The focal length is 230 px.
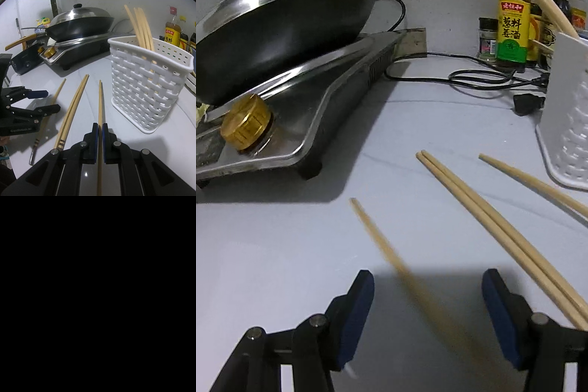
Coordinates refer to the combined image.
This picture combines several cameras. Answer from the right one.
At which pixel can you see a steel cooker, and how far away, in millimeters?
[309, 110], 142 millimeters

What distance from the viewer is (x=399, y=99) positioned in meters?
0.301

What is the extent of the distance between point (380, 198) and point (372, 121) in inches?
5.09

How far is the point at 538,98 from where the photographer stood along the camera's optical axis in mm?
225

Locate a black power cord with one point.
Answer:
(467, 80)

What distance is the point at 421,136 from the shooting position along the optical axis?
0.225 metres

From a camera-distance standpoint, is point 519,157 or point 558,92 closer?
point 558,92

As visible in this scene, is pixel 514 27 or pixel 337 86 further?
pixel 514 27

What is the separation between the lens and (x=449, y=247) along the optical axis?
0.137 metres

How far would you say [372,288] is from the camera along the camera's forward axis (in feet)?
0.390

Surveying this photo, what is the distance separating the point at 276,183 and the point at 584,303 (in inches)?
10.98

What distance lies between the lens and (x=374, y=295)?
4.94 inches

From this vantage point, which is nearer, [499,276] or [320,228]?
[499,276]

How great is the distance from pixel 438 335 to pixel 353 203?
115 millimetres

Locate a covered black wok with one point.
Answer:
(280,35)

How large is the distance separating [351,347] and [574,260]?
14.1cm

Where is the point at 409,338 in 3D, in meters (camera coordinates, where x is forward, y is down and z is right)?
(0.105, 0.075, 0.007)

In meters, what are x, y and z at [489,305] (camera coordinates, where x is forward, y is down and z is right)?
(0.096, 0.054, 0.047)

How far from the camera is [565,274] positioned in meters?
0.105

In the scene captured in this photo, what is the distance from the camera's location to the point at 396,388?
8.7 cm
